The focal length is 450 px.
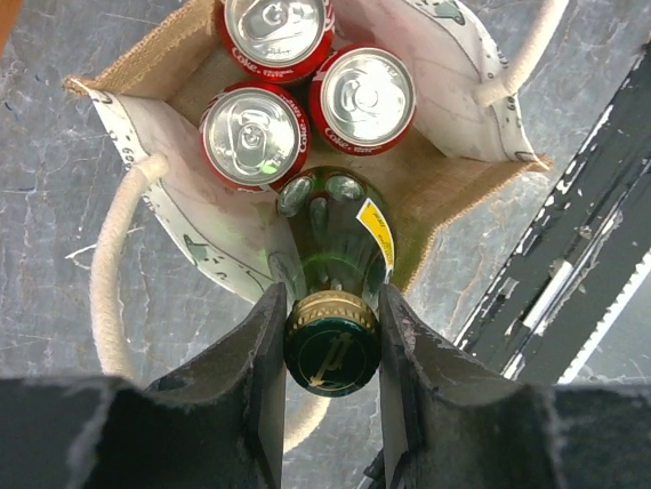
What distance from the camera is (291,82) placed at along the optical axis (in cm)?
25.7

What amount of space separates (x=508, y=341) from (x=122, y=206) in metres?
0.360

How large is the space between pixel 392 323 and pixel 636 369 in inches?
17.60

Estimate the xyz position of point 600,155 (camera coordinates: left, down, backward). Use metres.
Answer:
(-0.243, -0.078, -0.380)

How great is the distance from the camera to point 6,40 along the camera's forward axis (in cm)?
33.3

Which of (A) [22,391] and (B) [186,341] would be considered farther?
(B) [186,341]

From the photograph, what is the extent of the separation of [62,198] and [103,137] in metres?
0.060

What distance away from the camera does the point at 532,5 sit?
1.144 feet

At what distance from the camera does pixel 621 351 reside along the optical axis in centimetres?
42.3

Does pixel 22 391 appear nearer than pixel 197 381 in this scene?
Yes

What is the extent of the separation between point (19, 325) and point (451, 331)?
0.377 metres

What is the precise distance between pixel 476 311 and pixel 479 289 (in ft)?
0.069

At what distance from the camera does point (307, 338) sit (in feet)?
0.389

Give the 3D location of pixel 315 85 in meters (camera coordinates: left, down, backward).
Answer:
(0.005, -0.091, -0.252)

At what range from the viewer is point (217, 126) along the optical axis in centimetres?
24.7

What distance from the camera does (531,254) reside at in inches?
15.67

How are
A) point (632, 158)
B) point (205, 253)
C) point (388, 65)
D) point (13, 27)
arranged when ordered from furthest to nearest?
1. point (632, 158)
2. point (13, 27)
3. point (388, 65)
4. point (205, 253)

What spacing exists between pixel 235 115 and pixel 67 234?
0.213 m

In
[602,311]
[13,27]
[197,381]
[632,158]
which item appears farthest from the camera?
[602,311]

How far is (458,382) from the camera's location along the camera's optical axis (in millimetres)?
72

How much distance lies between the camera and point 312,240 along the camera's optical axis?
176mm

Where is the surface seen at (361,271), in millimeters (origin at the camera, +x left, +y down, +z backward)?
(-13, 10, -162)

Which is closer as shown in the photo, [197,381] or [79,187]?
[197,381]
